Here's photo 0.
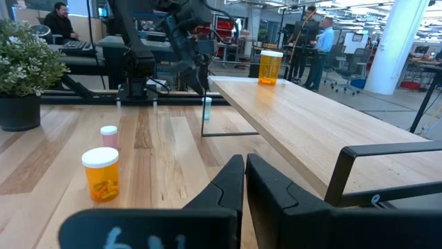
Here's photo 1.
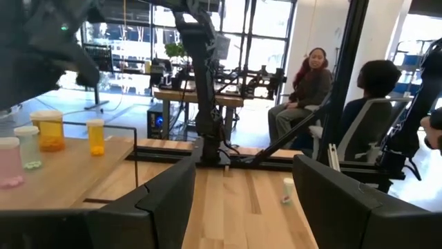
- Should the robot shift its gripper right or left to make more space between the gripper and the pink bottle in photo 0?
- Right.
